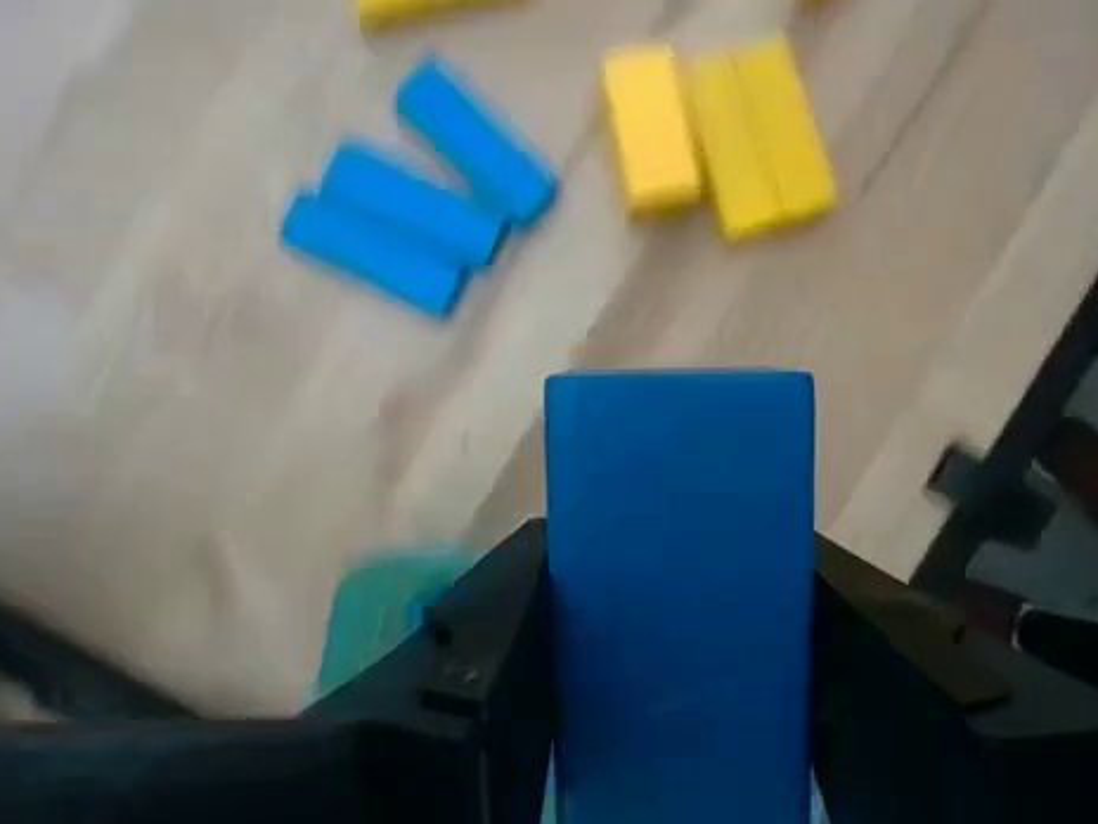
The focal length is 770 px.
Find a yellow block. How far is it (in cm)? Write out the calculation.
Position in the image: (642, 81)
Opposite edges: (613, 136), (687, 121)
Size in the image = sqrt((687 - 613)^2 + (136 - 121)^2) = 76 px
True size ≈ 3.0 cm
Distance from the camera = focal length * true size / size in the image = 770 * 3.0 / 76 = 30.4 cm
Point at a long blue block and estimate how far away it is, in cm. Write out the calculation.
Position in the image: (677, 448)
Opposite edges: (554, 612), (810, 612)
Size in the image = 810 - 554 = 256 px
True size ≈ 2.9 cm
Distance from the camera = focal length * true size / size in the image = 770 * 2.9 / 256 = 8.7 cm
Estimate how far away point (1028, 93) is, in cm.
34.3
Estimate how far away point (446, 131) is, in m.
0.314
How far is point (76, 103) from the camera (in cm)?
31.7
